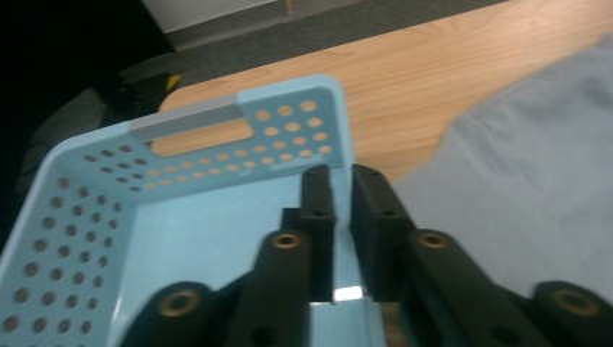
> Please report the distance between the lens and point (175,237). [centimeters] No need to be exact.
Close to 26 centimeters.
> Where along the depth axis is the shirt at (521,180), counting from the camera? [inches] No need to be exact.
Maybe 8 inches.
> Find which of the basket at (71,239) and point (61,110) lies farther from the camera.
My answer is point (61,110).
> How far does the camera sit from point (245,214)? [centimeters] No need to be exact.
I'd say 25 centimeters.
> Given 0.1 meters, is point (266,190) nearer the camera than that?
No.
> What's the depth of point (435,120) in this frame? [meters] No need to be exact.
Estimated at 0.25 meters.
